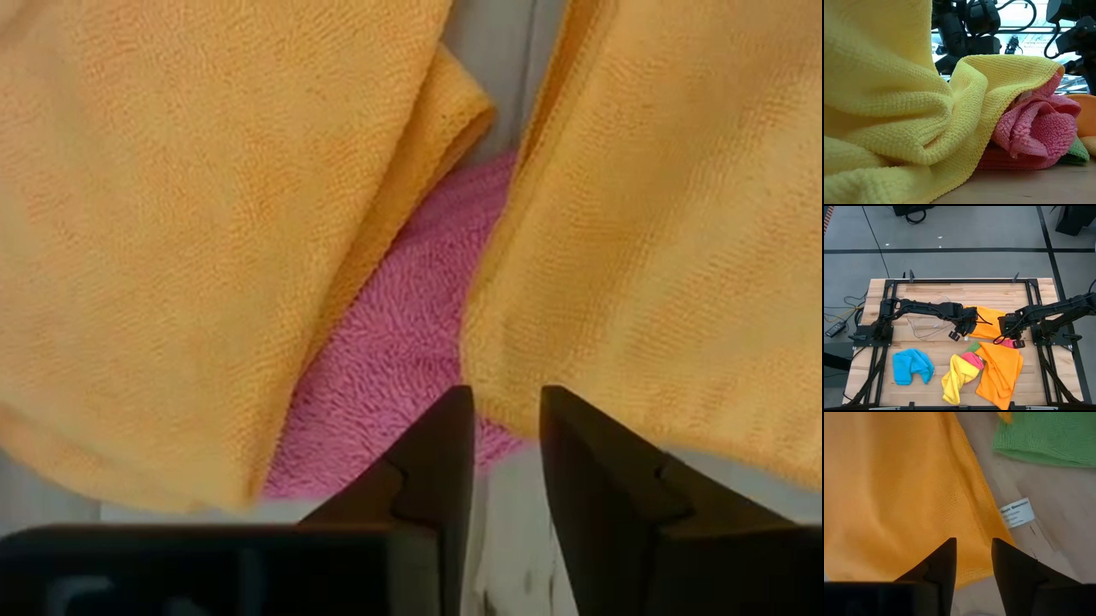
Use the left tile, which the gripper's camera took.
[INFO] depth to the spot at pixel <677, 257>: 15 centimetres.
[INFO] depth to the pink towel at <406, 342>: 16 centimetres.
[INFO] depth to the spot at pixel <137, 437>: 16 centimetres.
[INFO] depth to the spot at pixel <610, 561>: 7 centimetres.
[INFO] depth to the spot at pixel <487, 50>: 17 centimetres.
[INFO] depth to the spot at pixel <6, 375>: 18 centimetres.
